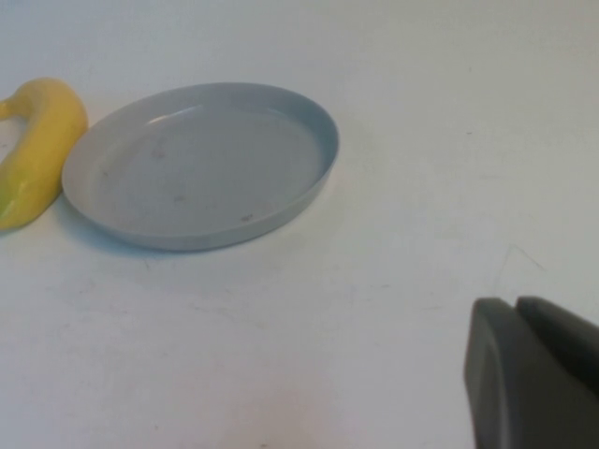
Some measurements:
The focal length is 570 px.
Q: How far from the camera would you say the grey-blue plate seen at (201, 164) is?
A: 0.418 m
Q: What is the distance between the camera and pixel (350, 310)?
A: 0.306 m
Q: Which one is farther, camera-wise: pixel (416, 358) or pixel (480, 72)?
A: pixel (480, 72)
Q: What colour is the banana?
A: Yellow, with a greenish end.
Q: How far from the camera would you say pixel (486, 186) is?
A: 0.374 m
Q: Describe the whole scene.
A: A round grey-blue plate sits on a pale, slightly marked surface, with a banana beside it at the left edge of the photo. Dark gripper fingers reach in at the lower right corner. The rest of the surface is mostly clear.
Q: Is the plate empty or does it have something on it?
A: It is empty.
